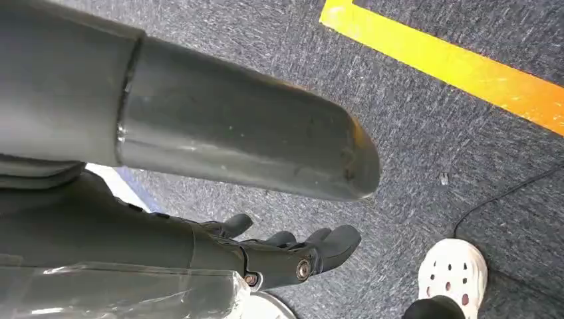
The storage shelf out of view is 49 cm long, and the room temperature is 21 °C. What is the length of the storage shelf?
The storage shelf is 49 cm long.

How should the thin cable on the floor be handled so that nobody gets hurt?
Move it out of the walking path or secure it flat so that nobody trips on it.

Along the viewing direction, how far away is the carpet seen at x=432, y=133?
55.8 centimeters

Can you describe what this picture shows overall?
The view looks down past dark robot parts, including a robotic hand with several fingers, toward a carpeted floor. A strip of bright tape runs across one corner. A pale shoe with holes in it and a thin dark cable are also visible on the floor.

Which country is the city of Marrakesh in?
Marrakesh is in Morocco.

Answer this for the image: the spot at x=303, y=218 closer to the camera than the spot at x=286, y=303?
yes

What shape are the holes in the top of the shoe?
Round or oval

